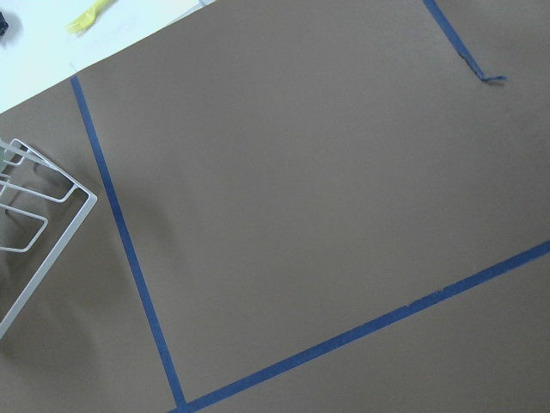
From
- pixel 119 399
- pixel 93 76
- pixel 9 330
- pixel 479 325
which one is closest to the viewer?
pixel 479 325

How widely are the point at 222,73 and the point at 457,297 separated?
0.338 metres

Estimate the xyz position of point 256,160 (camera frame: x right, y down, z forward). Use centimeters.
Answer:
(-2.0, -5.1, 42.5)

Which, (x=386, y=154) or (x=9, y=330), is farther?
(x=9, y=330)

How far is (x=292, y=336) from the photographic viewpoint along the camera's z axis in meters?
0.380

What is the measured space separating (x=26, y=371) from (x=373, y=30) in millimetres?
518

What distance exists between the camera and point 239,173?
1.394ft

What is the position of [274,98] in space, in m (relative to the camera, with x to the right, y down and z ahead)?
(-0.001, -0.120, 0.436)

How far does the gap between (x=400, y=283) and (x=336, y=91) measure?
208 millimetres

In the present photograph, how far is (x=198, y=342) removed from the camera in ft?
1.292

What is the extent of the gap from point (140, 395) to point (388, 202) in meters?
0.308

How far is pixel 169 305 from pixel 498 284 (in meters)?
0.313

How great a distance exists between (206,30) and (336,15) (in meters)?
0.151

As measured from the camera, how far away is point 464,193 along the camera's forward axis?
38.1cm

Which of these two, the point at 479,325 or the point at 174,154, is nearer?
the point at 479,325

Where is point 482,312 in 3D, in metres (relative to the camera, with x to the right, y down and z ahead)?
(0.185, 0.093, 0.356)

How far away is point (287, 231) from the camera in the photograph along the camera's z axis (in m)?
0.402

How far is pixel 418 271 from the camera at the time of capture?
0.373 m

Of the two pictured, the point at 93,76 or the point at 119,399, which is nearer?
the point at 119,399

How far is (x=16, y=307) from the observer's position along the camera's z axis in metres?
0.433

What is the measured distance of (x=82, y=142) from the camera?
18.40 inches

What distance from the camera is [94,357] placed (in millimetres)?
409

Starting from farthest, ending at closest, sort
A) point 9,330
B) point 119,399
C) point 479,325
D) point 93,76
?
point 93,76 > point 9,330 > point 119,399 > point 479,325
